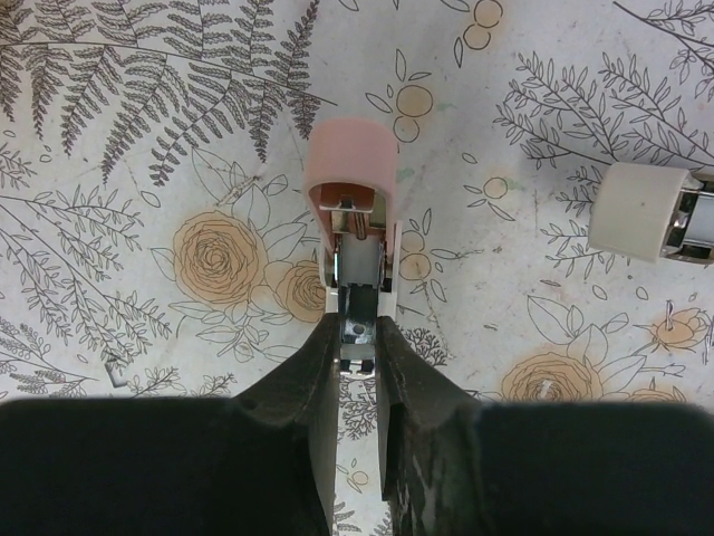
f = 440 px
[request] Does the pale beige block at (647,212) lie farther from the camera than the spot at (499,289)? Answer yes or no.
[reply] no
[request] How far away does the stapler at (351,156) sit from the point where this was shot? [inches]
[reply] 3.7 in
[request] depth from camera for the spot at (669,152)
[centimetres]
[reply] 15.1 cm
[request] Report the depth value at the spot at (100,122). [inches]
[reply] 6.7 in
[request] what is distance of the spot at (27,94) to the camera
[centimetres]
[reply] 17.0 cm
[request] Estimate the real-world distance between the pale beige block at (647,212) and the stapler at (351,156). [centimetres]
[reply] 6.6 cm
